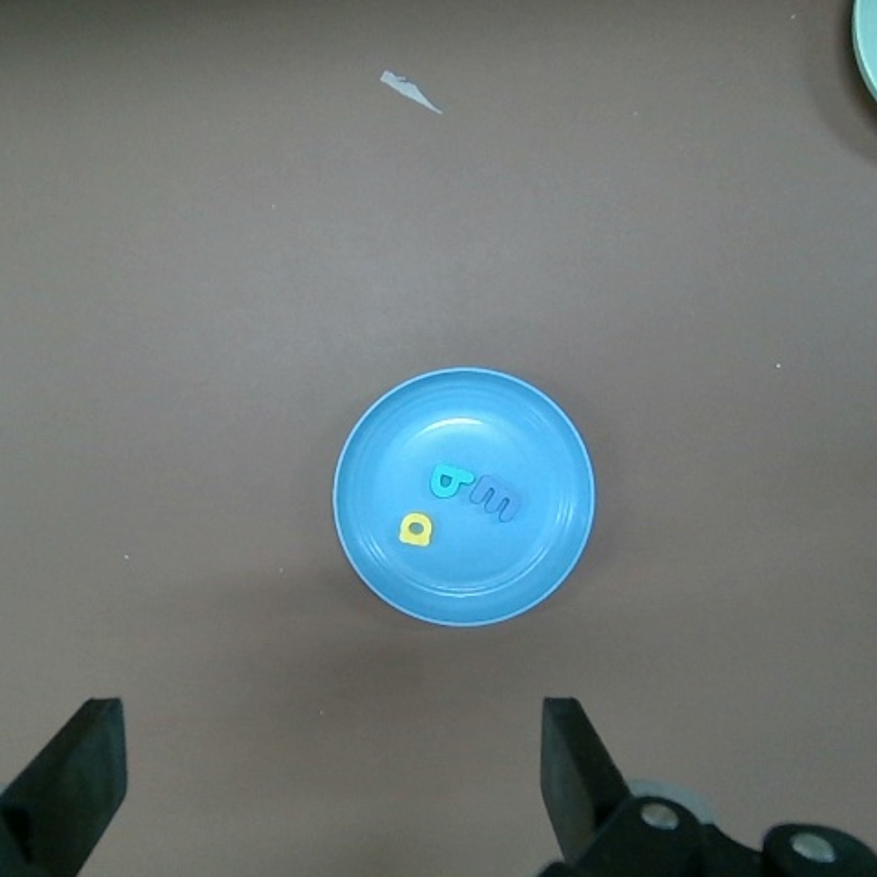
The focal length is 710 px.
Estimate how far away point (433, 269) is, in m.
0.55
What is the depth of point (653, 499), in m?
0.56
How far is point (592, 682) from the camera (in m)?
0.57
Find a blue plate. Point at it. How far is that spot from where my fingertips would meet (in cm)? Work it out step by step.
Where the fingertips would meet: at (335, 714), depth ~ 16.4 cm
Blue plate: at (466, 475), depth ~ 55.1 cm
Forward = object depth - fingertip depth = 55.1 - 16.4 = 38.7 cm
Right of the fingertips ~ 7.8 cm
Down from the fingertips ~ -3.9 cm
Distance = sqrt(forward**2 + right**2 + down**2) = sqrt(38.7**2 + 7.8**2 + (-3.9)**2) = 39.7 cm
